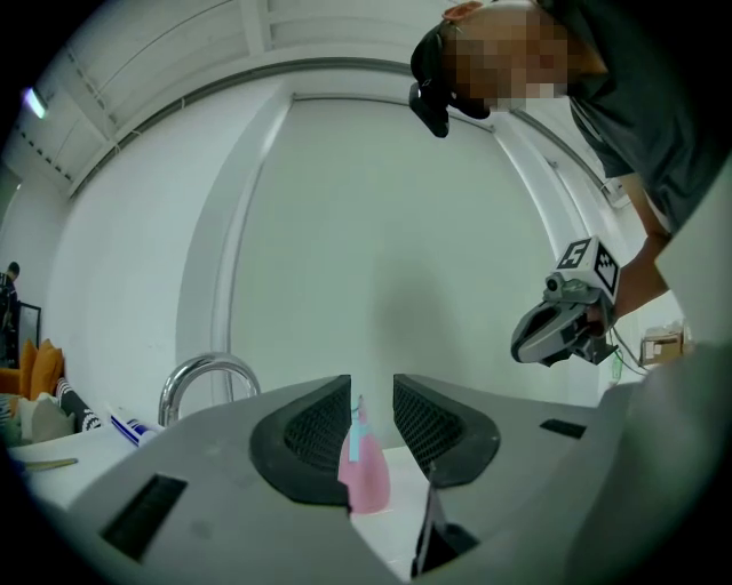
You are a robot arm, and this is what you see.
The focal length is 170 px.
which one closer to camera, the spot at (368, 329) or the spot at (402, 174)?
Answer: The spot at (368, 329)
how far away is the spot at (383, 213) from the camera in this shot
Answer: 56.8 cm
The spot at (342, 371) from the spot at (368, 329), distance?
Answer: 14.1 cm
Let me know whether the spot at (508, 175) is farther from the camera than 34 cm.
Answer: Yes
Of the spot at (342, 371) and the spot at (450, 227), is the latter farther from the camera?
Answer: Yes
